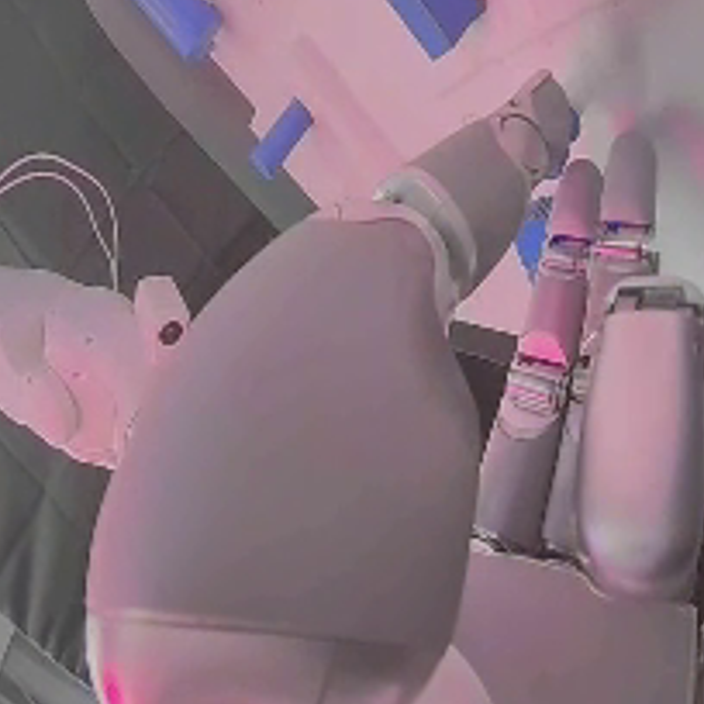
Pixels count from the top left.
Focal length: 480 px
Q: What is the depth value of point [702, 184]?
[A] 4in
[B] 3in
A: [A]
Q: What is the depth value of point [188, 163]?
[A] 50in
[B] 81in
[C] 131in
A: [A]
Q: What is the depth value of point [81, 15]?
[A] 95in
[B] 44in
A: [B]
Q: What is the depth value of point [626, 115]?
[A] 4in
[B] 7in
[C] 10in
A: [A]
